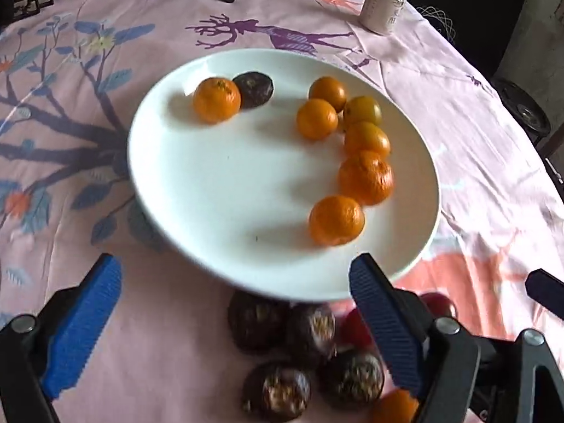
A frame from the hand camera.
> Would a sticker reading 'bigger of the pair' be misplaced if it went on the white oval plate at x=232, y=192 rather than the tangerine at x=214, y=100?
no
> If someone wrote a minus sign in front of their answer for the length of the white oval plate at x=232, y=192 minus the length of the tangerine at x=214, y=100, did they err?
yes
